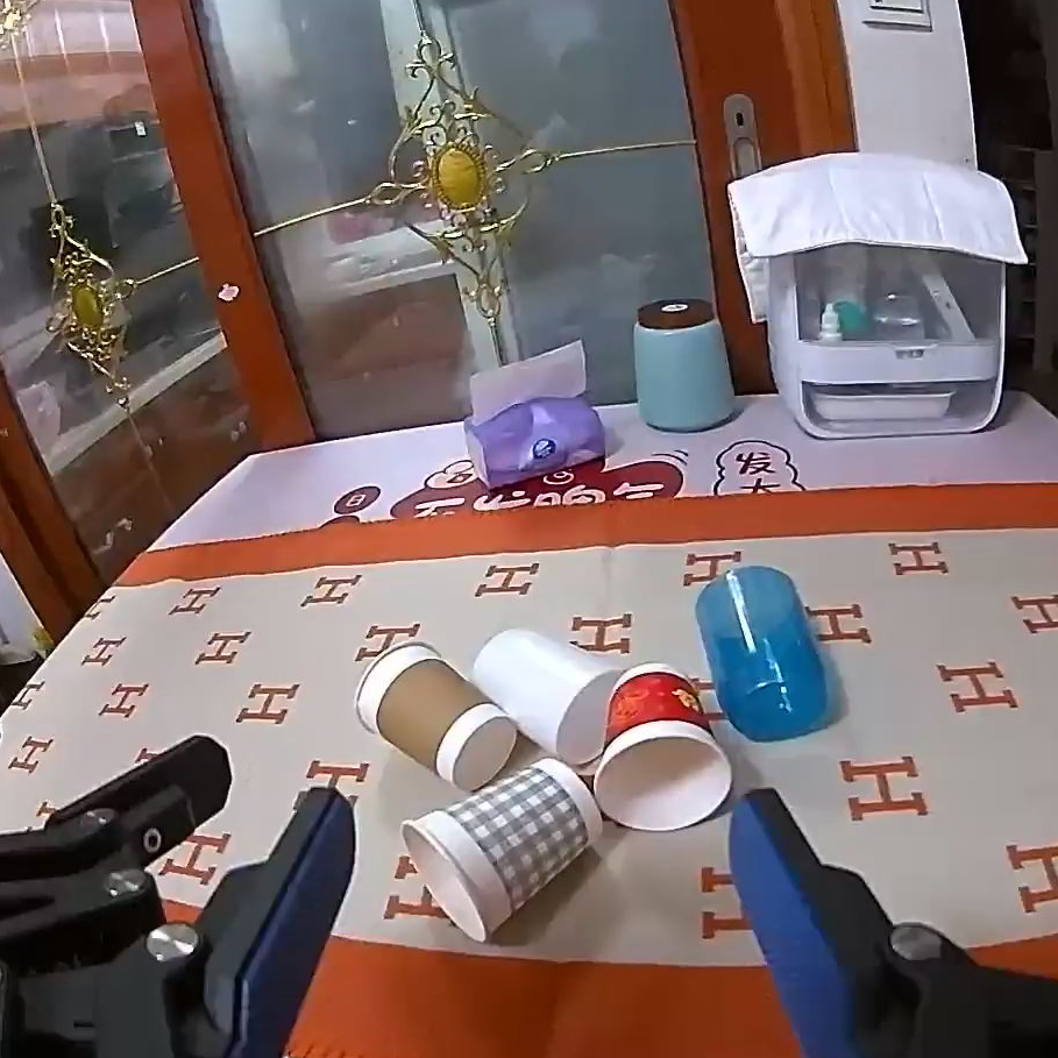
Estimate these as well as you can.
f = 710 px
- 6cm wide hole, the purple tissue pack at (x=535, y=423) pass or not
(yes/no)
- No.
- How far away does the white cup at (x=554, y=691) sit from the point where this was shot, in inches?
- Approximately 16.0in.
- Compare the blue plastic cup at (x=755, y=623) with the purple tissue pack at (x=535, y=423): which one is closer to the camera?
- The blue plastic cup.
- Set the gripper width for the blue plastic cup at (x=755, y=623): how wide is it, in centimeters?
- Approximately 6.5cm.
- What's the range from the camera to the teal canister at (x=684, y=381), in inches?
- Approximately 29.2in.
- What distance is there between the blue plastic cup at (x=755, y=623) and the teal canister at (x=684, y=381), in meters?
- Approximately 0.417m.
